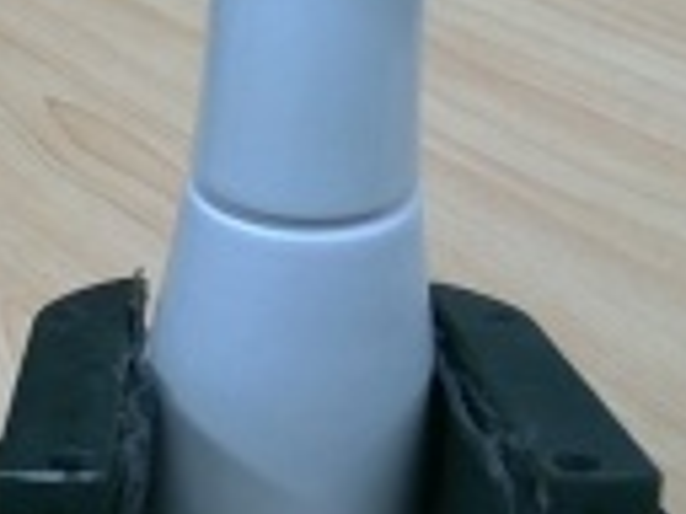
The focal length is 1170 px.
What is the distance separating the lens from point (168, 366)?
8.9cm

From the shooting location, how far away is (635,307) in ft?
0.870

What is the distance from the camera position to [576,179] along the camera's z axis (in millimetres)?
291

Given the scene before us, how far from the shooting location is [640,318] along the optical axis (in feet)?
0.863

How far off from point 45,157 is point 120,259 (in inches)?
1.69

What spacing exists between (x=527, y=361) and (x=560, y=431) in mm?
11

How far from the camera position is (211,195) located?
0.085 meters

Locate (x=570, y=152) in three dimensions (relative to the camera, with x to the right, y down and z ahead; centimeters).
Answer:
(5.4, -2.5, 29.8)

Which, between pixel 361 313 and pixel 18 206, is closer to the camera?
pixel 361 313

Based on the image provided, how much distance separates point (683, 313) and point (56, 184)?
0.151 metres

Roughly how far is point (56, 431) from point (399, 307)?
0.027m

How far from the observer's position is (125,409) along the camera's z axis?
84 mm

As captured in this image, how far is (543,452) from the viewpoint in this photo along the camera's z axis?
0.079 metres

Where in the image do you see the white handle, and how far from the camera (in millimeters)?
(302, 168), 82 millimeters

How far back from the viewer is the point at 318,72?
3.18 inches

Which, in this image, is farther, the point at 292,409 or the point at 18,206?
the point at 18,206

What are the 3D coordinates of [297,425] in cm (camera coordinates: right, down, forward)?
(-0.4, 1.3, 8.7)
